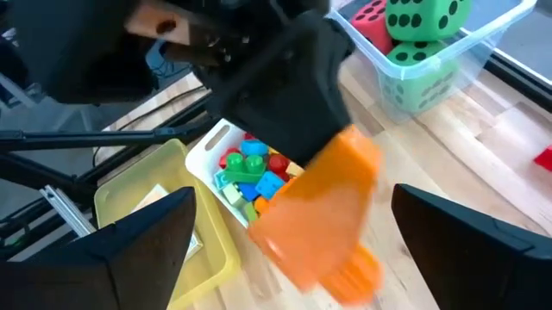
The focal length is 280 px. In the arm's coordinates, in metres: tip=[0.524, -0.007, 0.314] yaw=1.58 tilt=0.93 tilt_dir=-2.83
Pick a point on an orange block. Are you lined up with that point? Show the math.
Orange block: pixel (329, 198)
Where the gripper would land if it went straight down: (302, 201)
Gap right in the picture ≈ 0.010 m
Gap up in the picture ≈ 0.001 m
Picture right, in the arm's axes = (cos(yaw), sin(yaw)) = (cos(1.58), sin(1.58)) = (-0.009, 1.000)
Picture up, in the arm's axes = (-sin(yaw), cos(yaw)) = (-1.000, -0.009)
Move = gap right × picture right + gap up × picture up = 0.010 × (-0.009, 1.000) + 0.001 × (-1.000, -0.009) = (-0.001, 0.010) m
Goal = tip + move = (0.524, -0.007) + (-0.001, 0.010) = (0.523, 0.003) m
Length of the move = √((-0.001)² + 0.010²) = 0.010 m
Lined up (within 0.02 m)? 0.010 < 0.02, so yes
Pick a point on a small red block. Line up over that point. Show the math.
Small red block: pixel (221, 164)
Where the gripper would land if it went straight down: (302, 201)
Gap right in the picture ≈ -0.215 m
Gap up in the picture ≈ 0.181 m
Picture right, in the arm's axes = (cos(yaw), sin(yaw)) = (cos(1.58), sin(1.58)) = (-0.009, 1.000)
Picture up, in the arm's axes = (-sin(yaw), cos(yaw)) = (-1.000, -0.009)
Move = gap right × picture right + gap up × picture up = -0.215 × (-0.009, 1.000) + 0.181 × (-1.000, -0.009) = (-0.179, -0.217) m
Goal = tip + move = (0.524, -0.007) + (-0.179, -0.217) = (0.345, -0.224) m
Length of the move = √((-0.179)² + (-0.217)²) = 0.281 m
Lined up already (within 0.02 m)? 0.281 ≥ 0.02, so no
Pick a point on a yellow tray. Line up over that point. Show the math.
Yellow tray: pixel (211, 266)
Where the gripper would land if it went straight down: (302, 201)
Gap right in the picture ≈ -0.236 m
Gap up in the picture ≈ 0.021 m, after correcting for the viewing angle (in raw pixels, the point is below the landing spot)
Picture right, in the arm's axes = (cos(yaw), sin(yaw)) = (cos(1.58), sin(1.58)) = (-0.009, 1.000)
Picture up, in the arm's axes = (-sin(yaw), cos(yaw)) = (-1.000, -0.009)
Move = gap right × picture right + gap up × picture up = -0.236 × (-0.009, 1.000) + 0.021 × (-1.000, -0.009) = (-0.019, -0.236) m
Goal = tip + move = (0.524, -0.007) + (-0.019, -0.236) = (0.505, -0.243) m
Length of the move = √((-0.019)² + (-0.236)²) = 0.237 m
Lined up already (within 0.02 m)? 0.237 ≥ 0.02, so no
